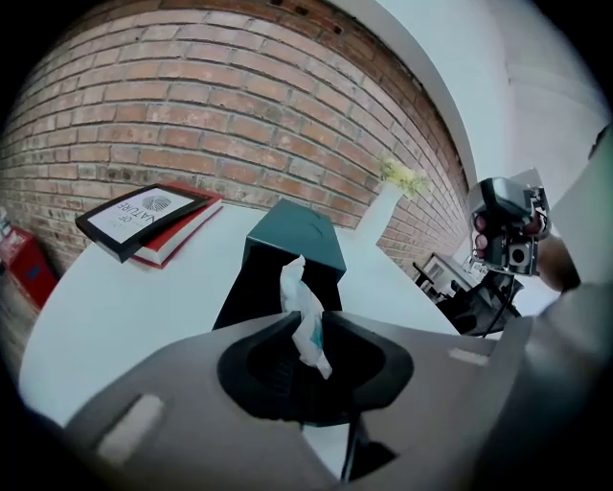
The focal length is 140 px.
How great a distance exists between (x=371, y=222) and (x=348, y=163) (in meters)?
0.216

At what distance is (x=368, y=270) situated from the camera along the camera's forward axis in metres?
0.378

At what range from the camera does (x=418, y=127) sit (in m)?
0.429

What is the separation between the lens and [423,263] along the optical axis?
1.296 meters

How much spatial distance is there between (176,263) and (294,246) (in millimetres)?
184

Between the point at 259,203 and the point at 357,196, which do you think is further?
the point at 357,196

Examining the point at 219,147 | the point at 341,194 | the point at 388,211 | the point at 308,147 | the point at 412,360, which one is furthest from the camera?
the point at 341,194

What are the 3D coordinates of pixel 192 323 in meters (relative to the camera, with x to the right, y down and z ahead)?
(-0.130, 0.091, 0.124)

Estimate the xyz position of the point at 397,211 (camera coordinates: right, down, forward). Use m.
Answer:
(0.467, -0.165, 0.677)

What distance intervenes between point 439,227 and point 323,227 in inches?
50.23

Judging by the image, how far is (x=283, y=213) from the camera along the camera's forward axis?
0.305 metres

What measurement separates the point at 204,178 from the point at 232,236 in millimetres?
216

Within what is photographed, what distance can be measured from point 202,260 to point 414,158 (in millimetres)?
836

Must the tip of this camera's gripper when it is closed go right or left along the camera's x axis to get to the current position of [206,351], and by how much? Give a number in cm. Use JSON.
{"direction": "left", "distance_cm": 4.9}

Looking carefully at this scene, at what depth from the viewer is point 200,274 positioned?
0.591 ft

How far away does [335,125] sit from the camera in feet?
1.193

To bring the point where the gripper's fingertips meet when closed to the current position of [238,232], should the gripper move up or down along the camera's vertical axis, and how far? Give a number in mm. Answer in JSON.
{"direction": "up", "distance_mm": 77}

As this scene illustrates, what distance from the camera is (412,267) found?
120.3cm

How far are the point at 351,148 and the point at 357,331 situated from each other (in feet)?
1.704

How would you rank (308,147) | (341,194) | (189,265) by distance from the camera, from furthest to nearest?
(341,194)
(308,147)
(189,265)

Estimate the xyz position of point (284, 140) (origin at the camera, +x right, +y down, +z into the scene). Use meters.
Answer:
(-0.065, -0.285, 0.351)

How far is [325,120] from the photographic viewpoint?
13.68 inches

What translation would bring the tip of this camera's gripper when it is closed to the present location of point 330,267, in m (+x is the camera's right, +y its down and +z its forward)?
(0.025, -0.019, 0.095)

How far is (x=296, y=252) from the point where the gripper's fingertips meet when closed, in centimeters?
10.1

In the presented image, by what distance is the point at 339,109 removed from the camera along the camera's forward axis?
33.7 cm

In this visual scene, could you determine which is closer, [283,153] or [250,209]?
[283,153]

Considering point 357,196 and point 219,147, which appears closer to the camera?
point 219,147
